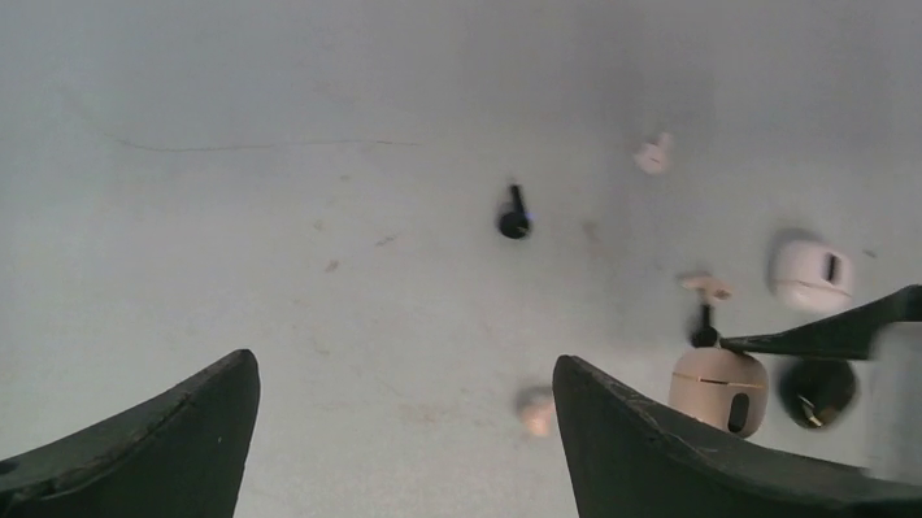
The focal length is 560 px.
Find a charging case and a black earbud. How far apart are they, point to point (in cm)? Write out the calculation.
Charging case: at (720, 379), depth ≈ 25.9 cm
Black earbud: at (513, 223), depth ≈ 30.3 cm
Gap across the image ≈ 11.8 cm
Depth gap = 30.3 - 25.9 = 4.4 cm
Distance = √(gap across the image² + depth gap²) = √(11.8² + 4.4²) = 12.6 cm
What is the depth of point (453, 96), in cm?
29.9
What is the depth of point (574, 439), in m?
0.130
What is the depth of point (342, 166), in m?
0.283
